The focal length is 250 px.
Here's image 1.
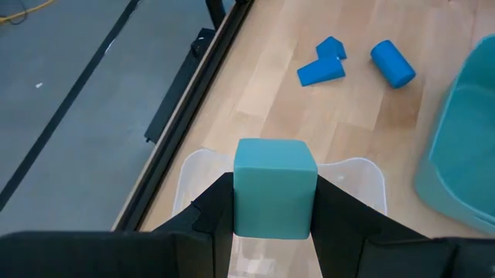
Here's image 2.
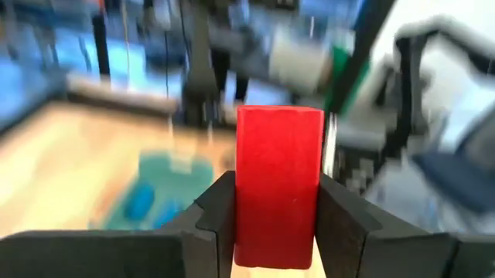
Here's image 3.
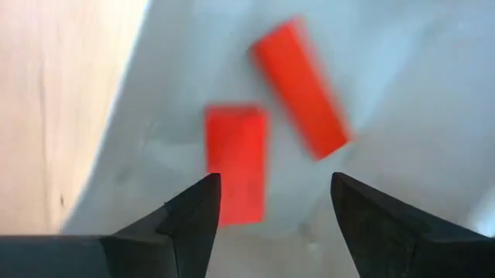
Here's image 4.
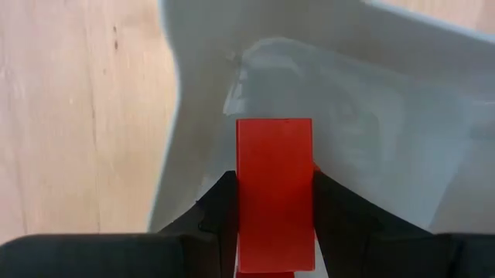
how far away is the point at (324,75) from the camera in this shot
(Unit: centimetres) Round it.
Depth: 14 cm.
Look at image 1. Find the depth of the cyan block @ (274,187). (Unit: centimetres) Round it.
9 cm.
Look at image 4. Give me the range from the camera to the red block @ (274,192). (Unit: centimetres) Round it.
The red block @ (274,192) sits about 10 cm away.
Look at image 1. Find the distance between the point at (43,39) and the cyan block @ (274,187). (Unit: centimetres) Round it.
241 cm
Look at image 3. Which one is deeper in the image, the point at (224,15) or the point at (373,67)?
The point at (373,67) is the farther one.
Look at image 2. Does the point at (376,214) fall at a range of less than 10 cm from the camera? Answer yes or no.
yes
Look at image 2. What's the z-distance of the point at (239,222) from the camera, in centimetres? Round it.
Maybe 9 cm.
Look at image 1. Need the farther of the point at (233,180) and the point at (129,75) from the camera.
The point at (129,75) lies farther out.
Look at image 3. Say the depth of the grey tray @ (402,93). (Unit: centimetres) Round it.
It's roughly 17 cm from the lens.
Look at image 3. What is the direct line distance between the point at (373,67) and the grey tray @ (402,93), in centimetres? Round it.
Roughly 3 cm in a straight line.
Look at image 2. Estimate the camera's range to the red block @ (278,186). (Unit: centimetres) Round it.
About 9 cm from the camera.
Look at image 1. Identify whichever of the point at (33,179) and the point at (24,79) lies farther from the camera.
The point at (24,79) is further.
